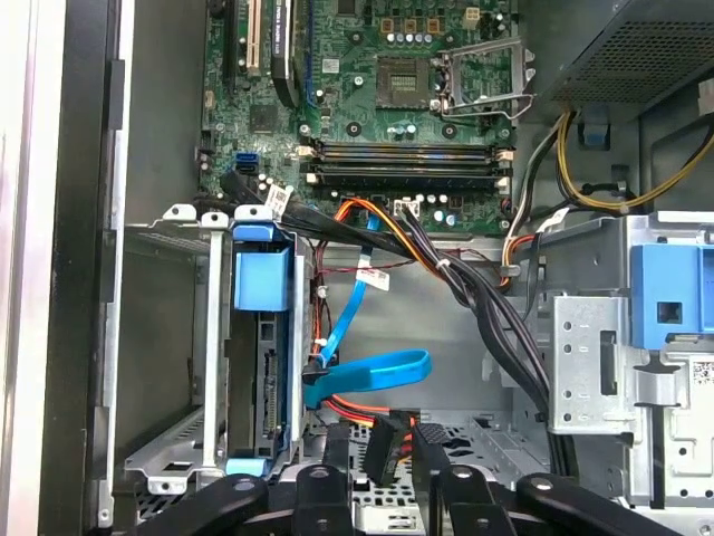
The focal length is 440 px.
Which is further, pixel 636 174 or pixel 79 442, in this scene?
pixel 636 174

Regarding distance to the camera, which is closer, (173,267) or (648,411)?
(648,411)

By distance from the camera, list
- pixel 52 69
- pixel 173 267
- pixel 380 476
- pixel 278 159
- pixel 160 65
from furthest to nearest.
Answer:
pixel 52 69, pixel 278 159, pixel 173 267, pixel 160 65, pixel 380 476

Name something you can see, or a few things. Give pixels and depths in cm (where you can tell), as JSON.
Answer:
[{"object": "motherboard", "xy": [380, 89], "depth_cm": 34.7}, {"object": "disk", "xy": [264, 369], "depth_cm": 20.3}, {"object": "black cable connector", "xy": [380, 446]}]

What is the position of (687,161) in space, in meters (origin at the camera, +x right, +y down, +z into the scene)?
(0.215, -0.072, 0.283)

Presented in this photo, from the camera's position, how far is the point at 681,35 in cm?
23.5

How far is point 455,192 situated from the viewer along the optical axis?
1.119 feet

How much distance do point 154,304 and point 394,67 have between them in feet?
0.822

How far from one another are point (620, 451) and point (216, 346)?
0.190 metres

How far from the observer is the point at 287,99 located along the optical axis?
1.019ft

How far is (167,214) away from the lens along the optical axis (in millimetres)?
201

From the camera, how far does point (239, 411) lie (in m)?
0.202

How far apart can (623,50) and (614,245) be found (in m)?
0.127

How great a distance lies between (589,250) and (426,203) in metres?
0.137

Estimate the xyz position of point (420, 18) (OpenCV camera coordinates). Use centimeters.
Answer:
(5.3, -20.4, 35.1)

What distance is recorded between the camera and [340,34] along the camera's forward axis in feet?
1.155

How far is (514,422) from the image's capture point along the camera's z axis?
0.334m

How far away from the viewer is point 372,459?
176mm
